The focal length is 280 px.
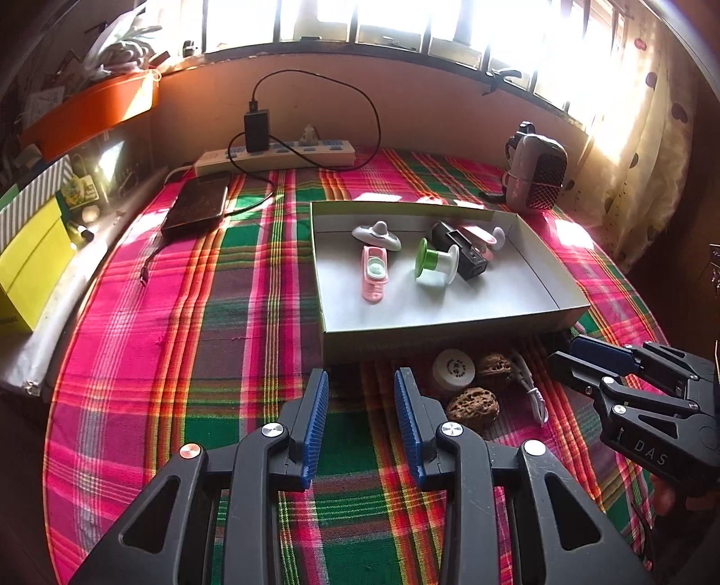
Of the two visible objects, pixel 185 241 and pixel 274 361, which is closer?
pixel 274 361

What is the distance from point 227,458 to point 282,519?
0.075m

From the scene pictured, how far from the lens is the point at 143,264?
212mm

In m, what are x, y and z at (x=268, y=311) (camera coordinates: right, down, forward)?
(-0.066, 0.004, 0.194)

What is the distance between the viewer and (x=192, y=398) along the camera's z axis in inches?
5.67

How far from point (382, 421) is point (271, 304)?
0.115m

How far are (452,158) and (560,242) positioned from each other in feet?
1.008

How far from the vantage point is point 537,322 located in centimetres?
18.3

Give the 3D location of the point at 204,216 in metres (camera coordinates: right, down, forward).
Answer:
(-0.164, -0.094, 0.249)

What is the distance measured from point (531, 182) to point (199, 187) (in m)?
0.467

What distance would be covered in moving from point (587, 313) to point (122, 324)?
1.507 ft

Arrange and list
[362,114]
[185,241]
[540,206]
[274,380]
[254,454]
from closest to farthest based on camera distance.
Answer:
[254,454] < [274,380] < [185,241] < [540,206] < [362,114]

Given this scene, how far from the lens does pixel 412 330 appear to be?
155mm

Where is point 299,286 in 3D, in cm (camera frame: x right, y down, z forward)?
(-4.7, -1.5, 21.5)

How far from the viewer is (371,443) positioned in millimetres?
142

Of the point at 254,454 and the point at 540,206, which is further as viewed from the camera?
the point at 540,206

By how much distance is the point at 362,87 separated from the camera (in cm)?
39.6

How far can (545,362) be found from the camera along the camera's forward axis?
18.8 centimetres

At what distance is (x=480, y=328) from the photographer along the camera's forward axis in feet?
0.552

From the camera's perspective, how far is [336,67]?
358 mm

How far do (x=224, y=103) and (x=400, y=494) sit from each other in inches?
23.37

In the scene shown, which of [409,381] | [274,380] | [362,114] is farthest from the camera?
[362,114]
